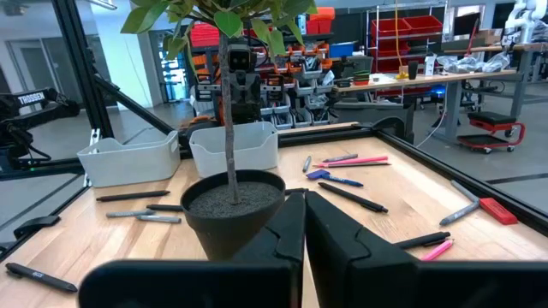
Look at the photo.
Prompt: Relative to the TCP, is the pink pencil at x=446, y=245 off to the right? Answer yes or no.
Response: Yes

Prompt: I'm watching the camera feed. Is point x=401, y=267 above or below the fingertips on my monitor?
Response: Below

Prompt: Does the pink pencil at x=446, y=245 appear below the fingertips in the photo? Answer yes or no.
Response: Yes

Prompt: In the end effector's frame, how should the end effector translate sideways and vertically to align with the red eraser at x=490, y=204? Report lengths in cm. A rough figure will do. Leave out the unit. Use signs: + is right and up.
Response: +30, -15

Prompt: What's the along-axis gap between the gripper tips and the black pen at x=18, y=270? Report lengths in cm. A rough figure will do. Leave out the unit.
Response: 19

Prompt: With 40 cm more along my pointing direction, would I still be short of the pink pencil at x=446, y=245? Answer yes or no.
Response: No

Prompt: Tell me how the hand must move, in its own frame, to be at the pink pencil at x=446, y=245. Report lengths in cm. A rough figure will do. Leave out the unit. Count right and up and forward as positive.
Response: +20, -16, +18

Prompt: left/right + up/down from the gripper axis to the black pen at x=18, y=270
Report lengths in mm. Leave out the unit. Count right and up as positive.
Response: -345, -210

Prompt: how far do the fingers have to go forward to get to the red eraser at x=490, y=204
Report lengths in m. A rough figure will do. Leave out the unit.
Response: 0.25

